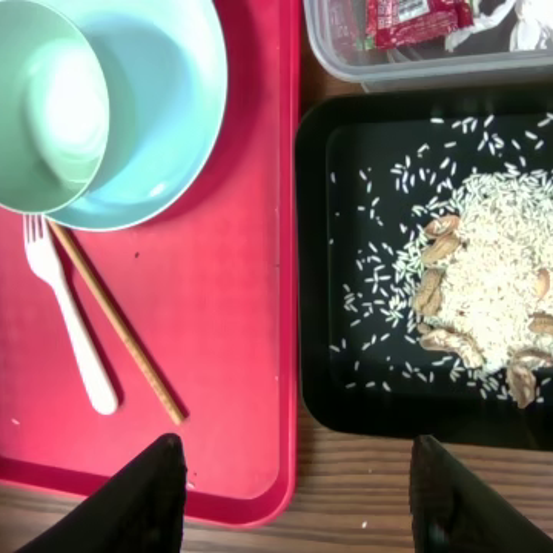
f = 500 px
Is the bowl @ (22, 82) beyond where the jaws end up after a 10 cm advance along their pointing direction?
yes
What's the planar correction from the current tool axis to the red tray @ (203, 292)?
It's 6.4 cm left and 7.8 cm down in the gripper's frame.
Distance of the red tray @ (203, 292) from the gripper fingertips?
Around 25.0 cm to the red tray @ (203, 292).
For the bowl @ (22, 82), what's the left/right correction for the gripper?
Estimate: 18.4 cm left.
